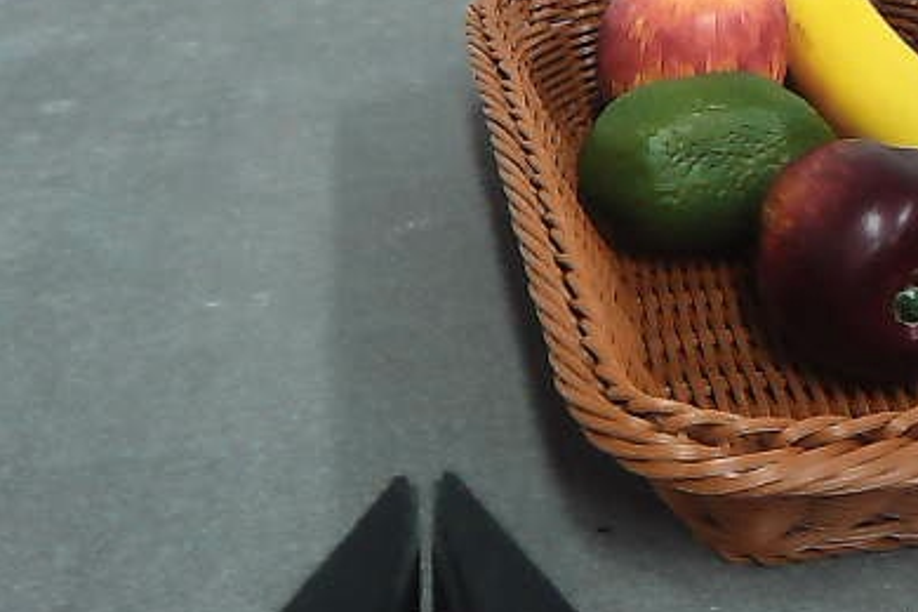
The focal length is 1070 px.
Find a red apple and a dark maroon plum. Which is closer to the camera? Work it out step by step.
Red apple: pixel (695, 15), depth: about 36.6 cm
Dark maroon plum: pixel (888, 267), depth: about 26.7 cm
Comparison: 26.7 < 36.6
Closer: dark maroon plum
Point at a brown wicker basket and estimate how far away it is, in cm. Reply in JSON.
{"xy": [782, 462], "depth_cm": 20.4}
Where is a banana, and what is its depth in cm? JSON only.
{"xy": [857, 71], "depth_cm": 36.4}
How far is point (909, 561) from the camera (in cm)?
25.5
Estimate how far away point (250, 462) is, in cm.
29.8
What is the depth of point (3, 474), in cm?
30.1
